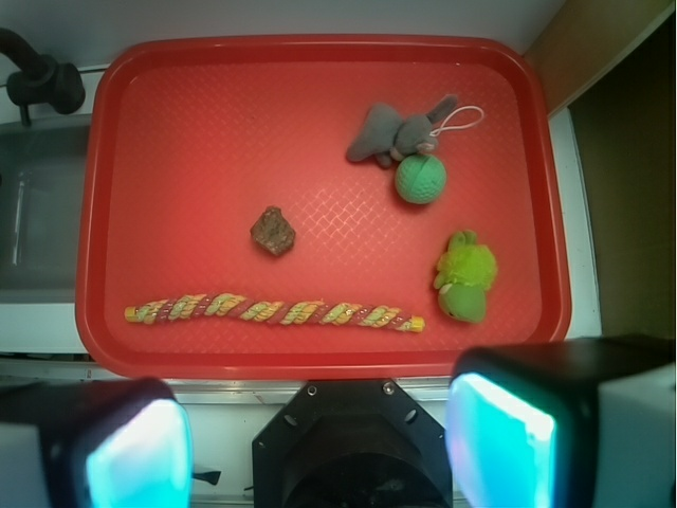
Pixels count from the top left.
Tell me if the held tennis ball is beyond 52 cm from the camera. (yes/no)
I can't find the held tennis ball in this picture.
Need depth of the green knitted ball from the camera.
The green knitted ball sits 27.9 cm from the camera.
i need the depth for the point at 444,257
In camera coordinates, the point at 444,257 has a depth of 28.7 cm.
Can you see a green plush turtle? (yes/no)
yes
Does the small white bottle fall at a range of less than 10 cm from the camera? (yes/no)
I can't answer that: there isn't a small white bottle in the photo.
Report the depth value at the point at 134,258.
The depth of the point at 134,258 is 29.7 cm.
